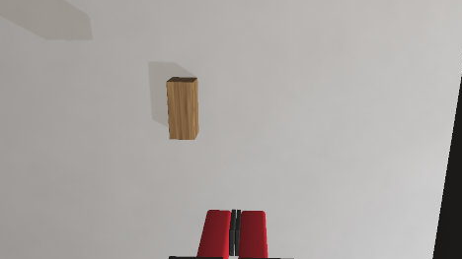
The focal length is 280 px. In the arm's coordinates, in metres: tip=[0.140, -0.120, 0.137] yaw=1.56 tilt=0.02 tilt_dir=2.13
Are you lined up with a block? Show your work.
Block: pixel (183, 107)
Going straight down, the gripper lands at: (241, 130)
Gap right in the image: about -0.054 m
Gap up in the image: about 0.030 m
Image right, in the arm's axes = (cos(yaw), sin(yaw)) = (cos(1.56), sin(1.56)) = (0.011, 1.000)
Image up, in the arm's axes = (-sin(yaw), cos(yaw)) = (-1.000, 0.011)
Move = gap right * image right + gap up * image up = -0.054 * (0.011, 1.000) + 0.030 * (-1.000, 0.011) = (-0.031, -0.054) m
Goal = tip + move = (0.140, -0.120) + (-0.031, -0.054) = (0.109, -0.174) m
Length of the move = sqrt((-0.031)^2 + (-0.054)^2) = 0.062 m
Lined up (within 0.02 m)? 0.062 >= 0.02, so no
